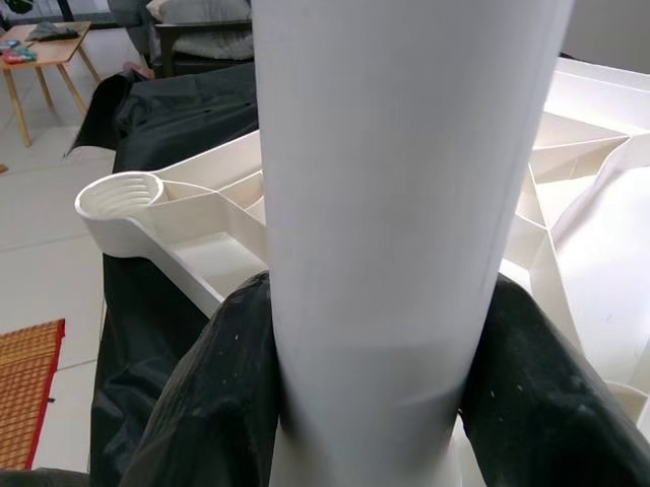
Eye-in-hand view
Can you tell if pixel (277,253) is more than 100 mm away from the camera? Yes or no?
No
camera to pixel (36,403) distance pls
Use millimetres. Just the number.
964
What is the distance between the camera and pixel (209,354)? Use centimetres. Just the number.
6
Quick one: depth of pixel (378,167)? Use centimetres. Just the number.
5
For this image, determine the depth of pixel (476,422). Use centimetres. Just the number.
7
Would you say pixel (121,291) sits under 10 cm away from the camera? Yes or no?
No
